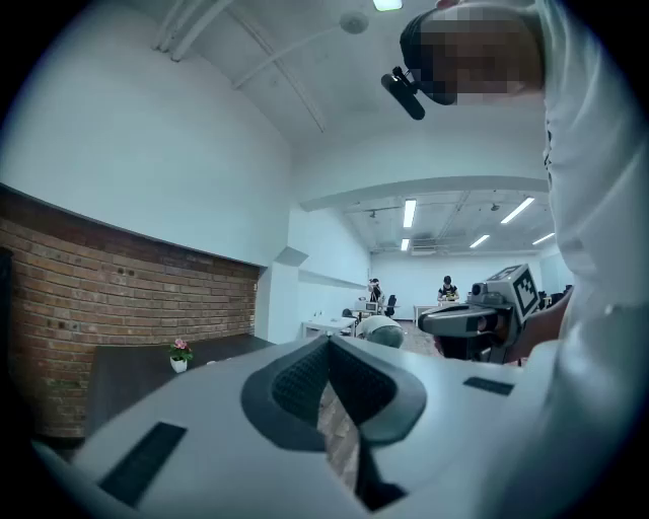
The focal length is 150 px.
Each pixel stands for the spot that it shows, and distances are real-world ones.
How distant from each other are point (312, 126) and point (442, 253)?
594.0 centimetres

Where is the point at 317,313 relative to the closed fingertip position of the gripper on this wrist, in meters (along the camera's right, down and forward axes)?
(-0.134, 0.884, 2.477)

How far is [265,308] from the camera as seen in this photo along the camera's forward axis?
1389 mm

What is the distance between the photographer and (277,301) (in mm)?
1475

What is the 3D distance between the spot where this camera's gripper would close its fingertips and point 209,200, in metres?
1.280

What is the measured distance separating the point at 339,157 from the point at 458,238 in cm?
572.6

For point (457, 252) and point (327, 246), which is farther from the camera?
point (457, 252)

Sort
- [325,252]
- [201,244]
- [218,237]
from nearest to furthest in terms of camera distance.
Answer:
[201,244] < [218,237] < [325,252]

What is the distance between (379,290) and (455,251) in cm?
375.6

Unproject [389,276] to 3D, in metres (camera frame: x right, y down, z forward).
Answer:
(2.482, 0.613, 5.583)

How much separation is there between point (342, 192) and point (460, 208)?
3.724 meters

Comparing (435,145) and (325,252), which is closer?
(435,145)

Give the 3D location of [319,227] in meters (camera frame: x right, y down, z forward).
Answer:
(-0.085, -0.537, 2.466)

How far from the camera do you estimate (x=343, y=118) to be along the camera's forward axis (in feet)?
5.106

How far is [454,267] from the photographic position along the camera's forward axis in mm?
4726

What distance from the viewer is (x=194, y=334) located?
86.5cm

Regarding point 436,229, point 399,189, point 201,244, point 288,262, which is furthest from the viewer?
point 436,229

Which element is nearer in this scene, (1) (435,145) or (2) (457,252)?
(1) (435,145)

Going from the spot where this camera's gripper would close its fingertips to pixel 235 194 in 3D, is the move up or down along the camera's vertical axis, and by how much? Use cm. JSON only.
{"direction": "up", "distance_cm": 61.4}

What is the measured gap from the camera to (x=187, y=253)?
0.886m

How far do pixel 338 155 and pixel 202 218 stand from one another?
147.8 centimetres

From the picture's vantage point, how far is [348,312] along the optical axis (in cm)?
387.1

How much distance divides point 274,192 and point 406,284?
17.862 feet

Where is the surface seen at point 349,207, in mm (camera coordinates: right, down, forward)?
(549, -1204, 3335)

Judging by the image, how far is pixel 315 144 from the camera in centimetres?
170.4

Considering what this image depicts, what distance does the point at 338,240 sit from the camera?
3.174m

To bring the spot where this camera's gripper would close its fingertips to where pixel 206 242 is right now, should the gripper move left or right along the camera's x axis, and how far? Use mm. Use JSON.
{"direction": "left", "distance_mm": 843}
